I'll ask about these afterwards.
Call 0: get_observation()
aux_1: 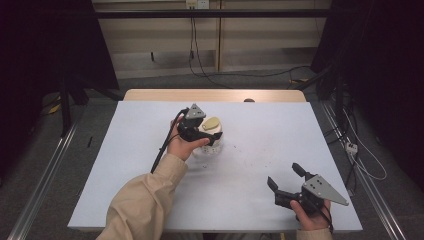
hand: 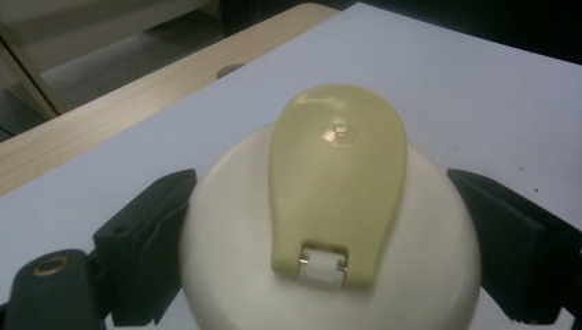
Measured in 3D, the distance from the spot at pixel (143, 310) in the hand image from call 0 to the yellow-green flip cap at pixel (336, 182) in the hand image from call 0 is 5 cm.
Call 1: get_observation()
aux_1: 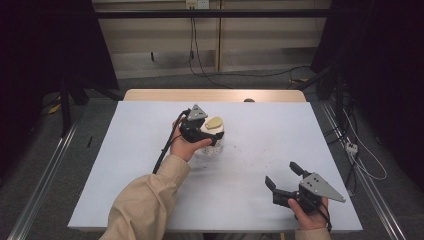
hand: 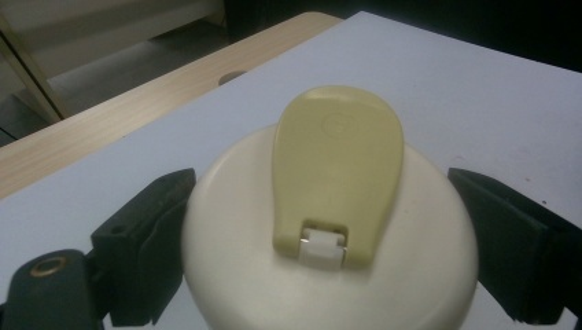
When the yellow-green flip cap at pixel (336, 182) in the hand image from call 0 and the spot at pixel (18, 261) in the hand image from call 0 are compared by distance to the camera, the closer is the yellow-green flip cap at pixel (336, 182) in the hand image from call 0.
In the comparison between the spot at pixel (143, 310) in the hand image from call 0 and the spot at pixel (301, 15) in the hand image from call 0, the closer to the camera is the spot at pixel (143, 310) in the hand image from call 0.
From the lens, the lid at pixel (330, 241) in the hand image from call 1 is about 6 cm away.
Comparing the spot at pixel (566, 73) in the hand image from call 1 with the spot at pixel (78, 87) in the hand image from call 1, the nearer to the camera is the spot at pixel (566, 73) in the hand image from call 1.
